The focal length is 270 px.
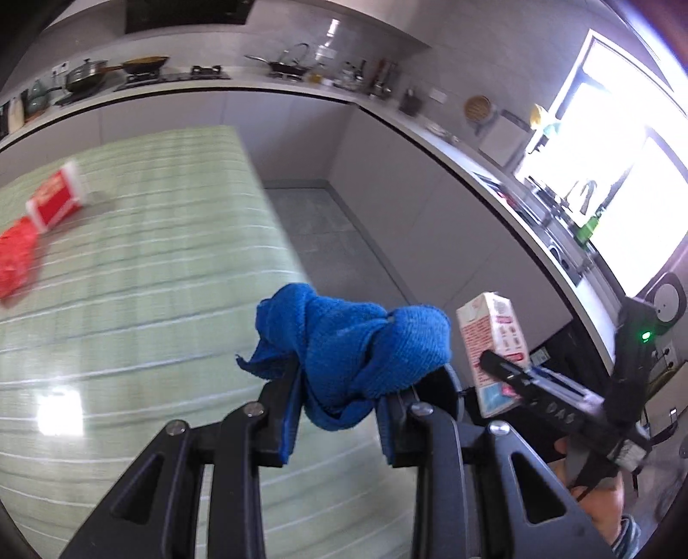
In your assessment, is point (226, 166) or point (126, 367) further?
point (226, 166)

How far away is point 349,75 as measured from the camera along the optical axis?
1.57 m

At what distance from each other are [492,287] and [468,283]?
0.448 ft

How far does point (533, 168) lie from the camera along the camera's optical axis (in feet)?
3.59

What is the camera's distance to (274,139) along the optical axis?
4.837 ft

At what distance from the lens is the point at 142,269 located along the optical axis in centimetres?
19.4

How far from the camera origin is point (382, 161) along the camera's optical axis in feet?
4.63

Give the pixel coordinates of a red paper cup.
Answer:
(58, 200)

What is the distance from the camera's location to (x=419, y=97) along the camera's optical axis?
1.54 metres

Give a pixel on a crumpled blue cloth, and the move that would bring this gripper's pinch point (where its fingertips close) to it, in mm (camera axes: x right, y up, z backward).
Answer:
(353, 344), offset (6, 18, 44)

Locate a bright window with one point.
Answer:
(624, 151)

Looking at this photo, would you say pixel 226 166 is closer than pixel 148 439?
No

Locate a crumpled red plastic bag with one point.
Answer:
(15, 258)

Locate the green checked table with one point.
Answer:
[129,301]

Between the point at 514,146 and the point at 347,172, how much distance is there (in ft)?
3.79

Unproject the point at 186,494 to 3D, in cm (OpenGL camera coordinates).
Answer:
(-3.8, -5.1, -4.4)

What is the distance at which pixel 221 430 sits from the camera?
6.2 cm

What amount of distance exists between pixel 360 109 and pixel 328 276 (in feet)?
3.74

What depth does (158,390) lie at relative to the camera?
14.3cm

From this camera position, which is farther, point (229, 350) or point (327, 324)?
point (229, 350)

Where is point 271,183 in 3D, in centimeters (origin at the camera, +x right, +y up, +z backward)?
(-47.3, 80.0, -176.5)

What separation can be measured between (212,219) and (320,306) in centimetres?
22.0

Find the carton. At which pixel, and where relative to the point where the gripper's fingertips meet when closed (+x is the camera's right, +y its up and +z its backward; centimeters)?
(492, 344), offset (13.3, -0.9, -6.2)
